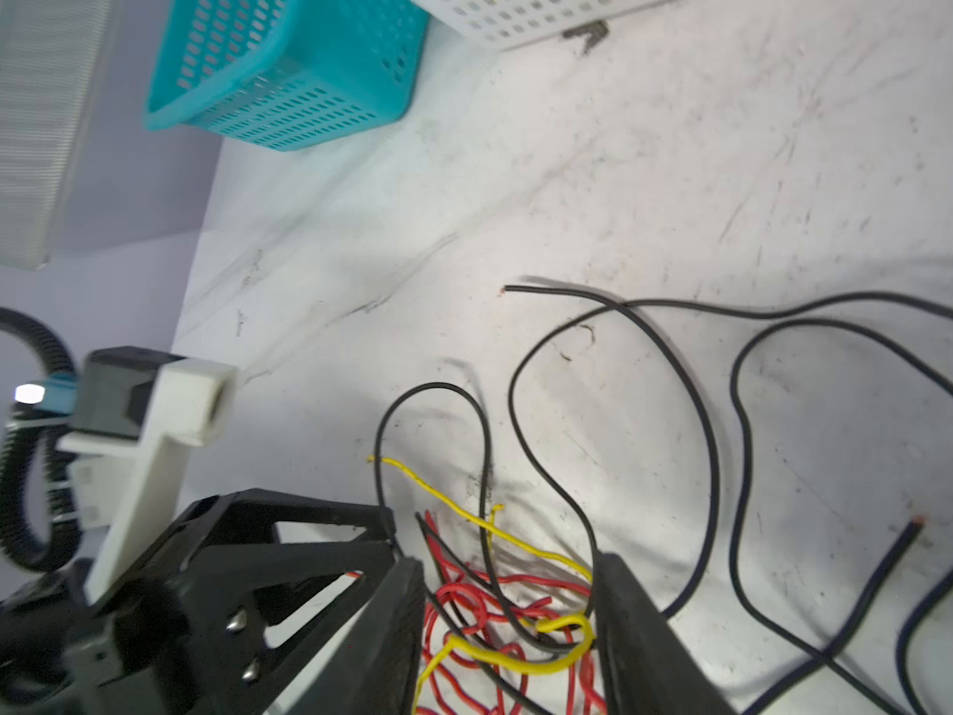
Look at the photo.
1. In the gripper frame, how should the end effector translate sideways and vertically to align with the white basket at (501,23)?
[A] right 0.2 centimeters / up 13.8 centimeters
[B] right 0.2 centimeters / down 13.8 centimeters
A
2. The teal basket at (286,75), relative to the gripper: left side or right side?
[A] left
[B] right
A
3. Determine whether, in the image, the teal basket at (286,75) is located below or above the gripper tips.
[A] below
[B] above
B
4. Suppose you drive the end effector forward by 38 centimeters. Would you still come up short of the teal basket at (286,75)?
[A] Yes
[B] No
B
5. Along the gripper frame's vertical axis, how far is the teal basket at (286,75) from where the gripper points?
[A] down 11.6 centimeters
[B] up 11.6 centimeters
B
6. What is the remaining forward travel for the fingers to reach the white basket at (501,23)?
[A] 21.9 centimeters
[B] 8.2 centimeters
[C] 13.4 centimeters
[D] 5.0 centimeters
A
